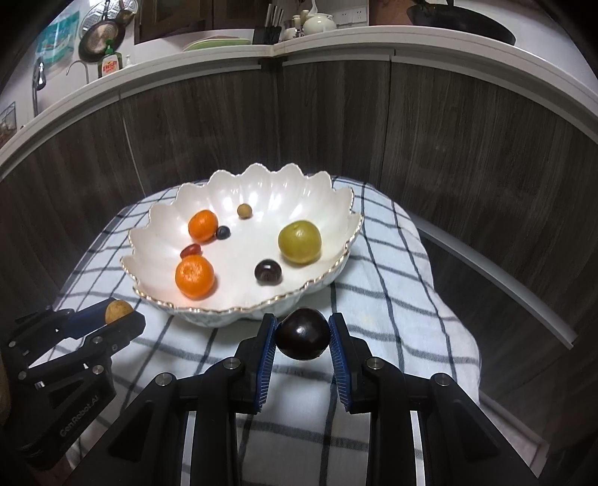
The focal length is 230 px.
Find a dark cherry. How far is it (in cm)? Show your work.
Position in the image: (302, 336)
Edges: (283, 353), (324, 317)
Span in pixels = sqrt((324 - 283)^2 + (353 - 317)^2) = 55 px
True span: about 2.7 cm
Distance from the camera = focal length * true span / span in pixels = 230 * 2.7 / 55 = 11.3 cm
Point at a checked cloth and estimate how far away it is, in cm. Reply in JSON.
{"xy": [304, 439], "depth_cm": 13.2}
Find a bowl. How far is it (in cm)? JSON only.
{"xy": [283, 196], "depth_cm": 34.1}
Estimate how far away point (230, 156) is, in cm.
60.5
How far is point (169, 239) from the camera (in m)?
0.288
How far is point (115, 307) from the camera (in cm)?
12.3
